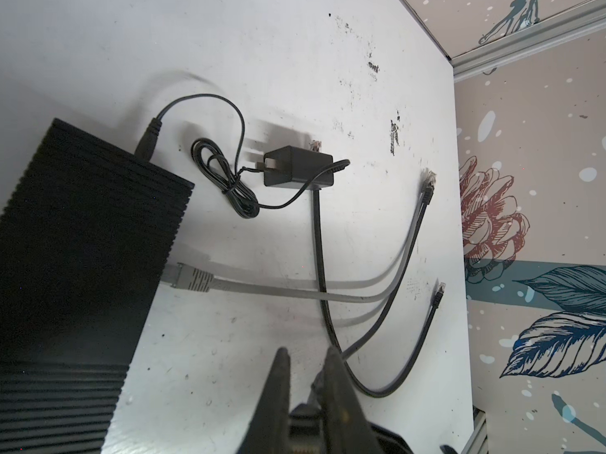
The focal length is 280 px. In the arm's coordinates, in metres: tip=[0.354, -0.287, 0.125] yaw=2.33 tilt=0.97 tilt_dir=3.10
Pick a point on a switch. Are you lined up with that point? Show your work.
Switch: at (52, 281)
Going straight down, the gripper lands at: (171, 310)
Offset right in the image: about -0.059 m
Offset up in the image: about 0.024 m
Image right, in the arm's axes = (cos(yaw), sin(yaw)) = (cos(2.33), sin(2.33)) = (-0.688, 0.725)
Image up, in the arm's axes = (-sin(yaw), cos(yaw)) = (-0.725, -0.688)
Move = offset right * image right + offset up * image up = -0.059 * (-0.688, 0.725) + 0.024 * (-0.725, -0.688) = (0.023, -0.059) m
Target = tip + move = (0.354, -0.287) + (0.023, -0.059) = (0.377, -0.346) m
Length of the move = sqrt(0.023^2 + (-0.059)^2) = 0.063 m
Lined up (within 0.02 m)? 0.063 >= 0.02, so no
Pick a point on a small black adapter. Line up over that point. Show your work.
Small black adapter: at (297, 165)
Going straight down, the gripper lands at: (171, 310)
Offset right in the image: about 0.069 m
Offset up in the image: about 0.092 m
Image right, in the arm's axes = (cos(yaw), sin(yaw)) = (cos(2.33), sin(2.33)) = (-0.688, 0.725)
Image up, in the arm's axes = (-sin(yaw), cos(yaw)) = (-0.725, -0.688)
Move = offset right * image right + offset up * image up = 0.069 * (-0.688, 0.725) + 0.092 * (-0.725, -0.688) = (-0.114, -0.013) m
Target = tip + move = (0.354, -0.287) + (-0.114, -0.013) = (0.240, -0.300) m
Length of the move = sqrt((-0.114)^2 + (-0.013)^2) = 0.115 m
Already lined up (within 0.02 m)? 0.115 >= 0.02, so no
